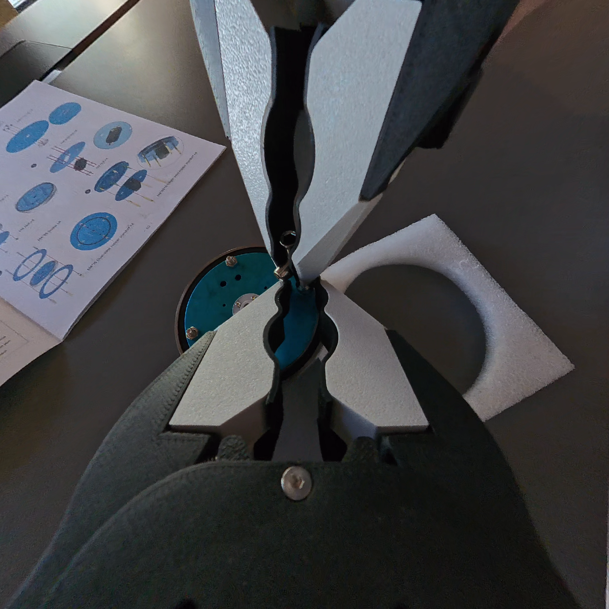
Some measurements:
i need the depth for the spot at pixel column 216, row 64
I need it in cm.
8.6 cm
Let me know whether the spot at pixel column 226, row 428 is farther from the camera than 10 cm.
no
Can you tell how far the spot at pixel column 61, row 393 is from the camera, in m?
0.169 m
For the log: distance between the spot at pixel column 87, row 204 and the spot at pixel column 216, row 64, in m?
0.219 m
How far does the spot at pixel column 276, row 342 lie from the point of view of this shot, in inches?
4.2 in
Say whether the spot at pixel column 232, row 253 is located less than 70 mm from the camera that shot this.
no
